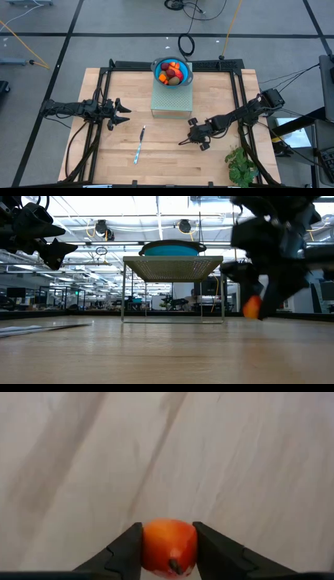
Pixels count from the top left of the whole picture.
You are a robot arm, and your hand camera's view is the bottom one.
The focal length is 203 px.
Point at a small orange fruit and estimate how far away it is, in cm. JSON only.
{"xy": [169, 547], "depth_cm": 8.4}
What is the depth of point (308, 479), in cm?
14.3
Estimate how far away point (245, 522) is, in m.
0.134
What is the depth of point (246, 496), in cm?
13.7
